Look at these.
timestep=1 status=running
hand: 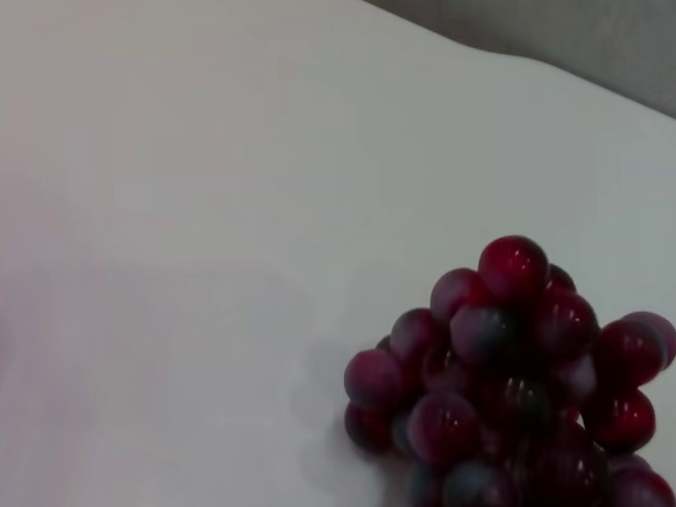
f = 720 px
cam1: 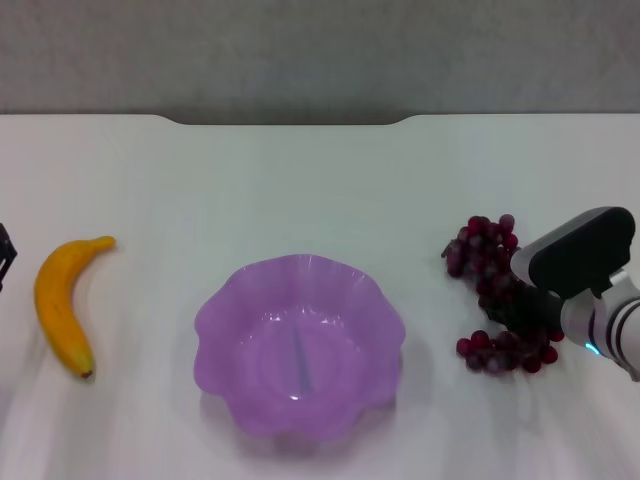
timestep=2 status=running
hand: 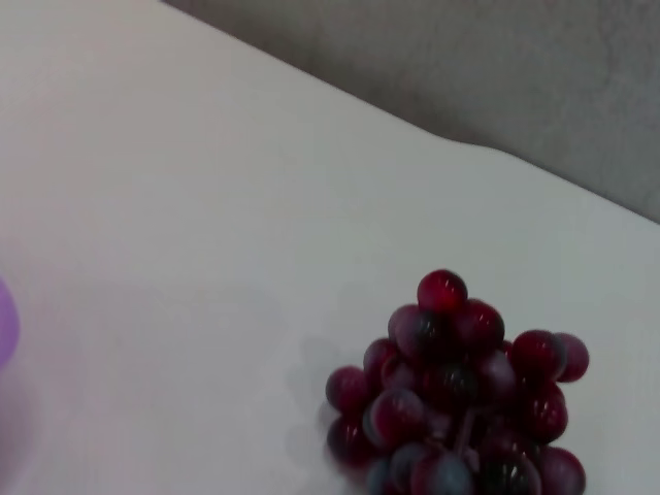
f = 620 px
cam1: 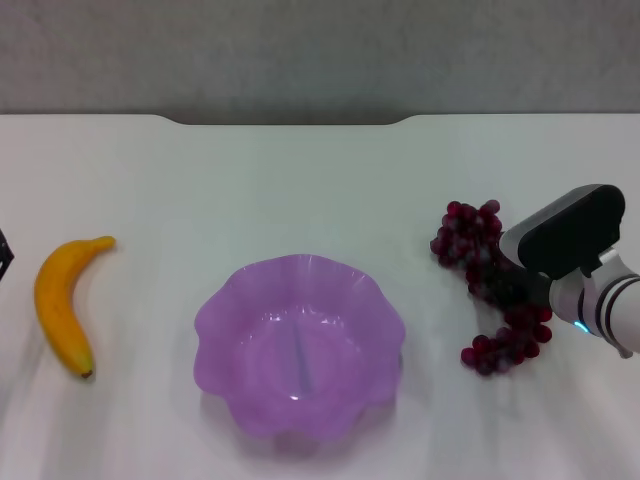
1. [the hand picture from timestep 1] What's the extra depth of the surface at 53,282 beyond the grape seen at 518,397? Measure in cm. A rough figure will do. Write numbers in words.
Six centimetres
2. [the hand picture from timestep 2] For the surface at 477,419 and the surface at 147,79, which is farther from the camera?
The surface at 147,79
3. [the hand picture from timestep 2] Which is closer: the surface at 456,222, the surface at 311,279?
The surface at 311,279
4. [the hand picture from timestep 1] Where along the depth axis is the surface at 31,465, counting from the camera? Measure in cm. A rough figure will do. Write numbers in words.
Twenty centimetres
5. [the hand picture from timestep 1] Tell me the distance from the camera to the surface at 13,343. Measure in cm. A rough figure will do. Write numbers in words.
Twenty-three centimetres
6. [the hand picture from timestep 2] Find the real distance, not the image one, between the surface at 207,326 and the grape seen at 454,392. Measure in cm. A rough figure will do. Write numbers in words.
Twelve centimetres
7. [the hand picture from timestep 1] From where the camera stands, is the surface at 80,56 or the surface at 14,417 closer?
The surface at 14,417
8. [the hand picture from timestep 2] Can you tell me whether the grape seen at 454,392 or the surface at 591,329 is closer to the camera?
The grape seen at 454,392
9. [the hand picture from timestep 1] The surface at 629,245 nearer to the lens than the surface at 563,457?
No
